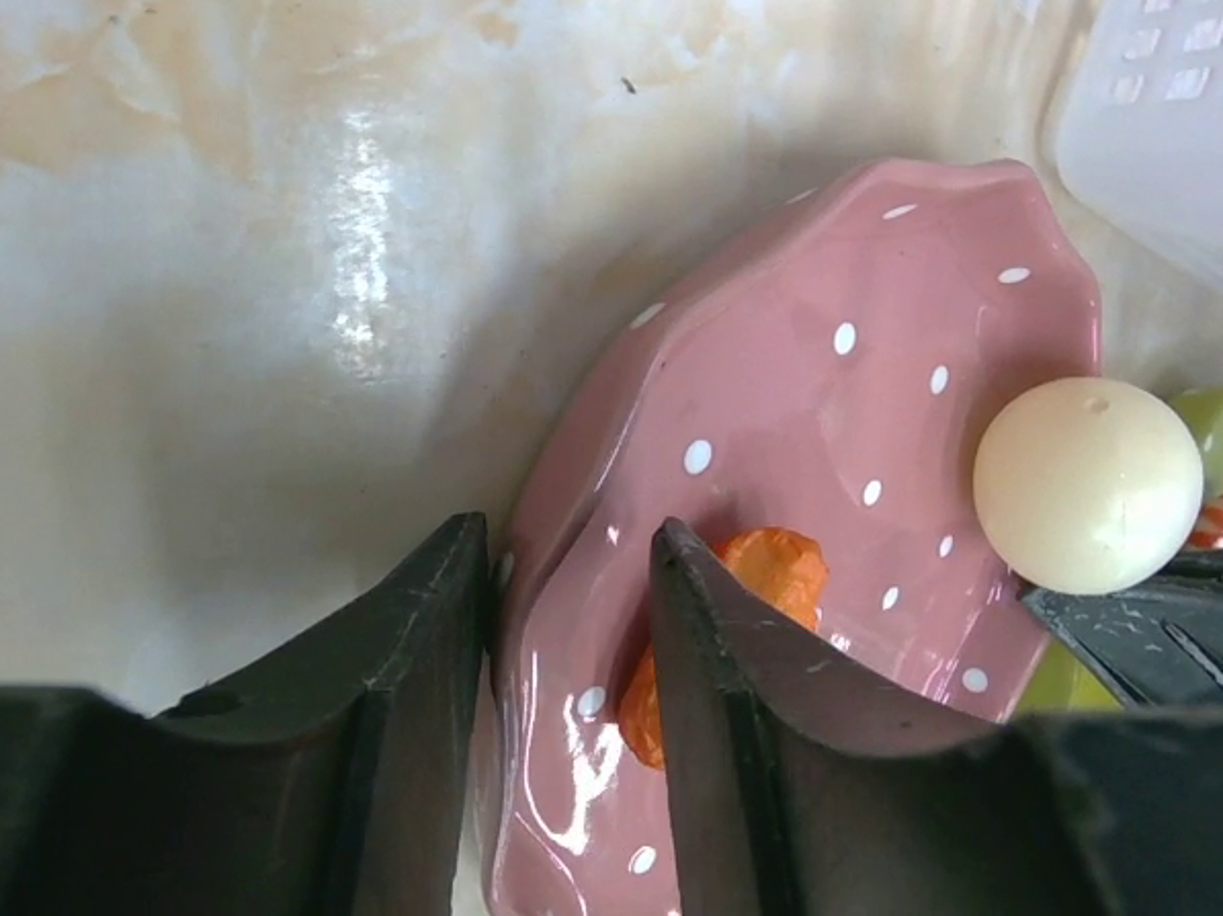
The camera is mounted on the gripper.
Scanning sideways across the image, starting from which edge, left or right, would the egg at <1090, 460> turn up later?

left

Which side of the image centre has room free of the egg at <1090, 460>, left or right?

left

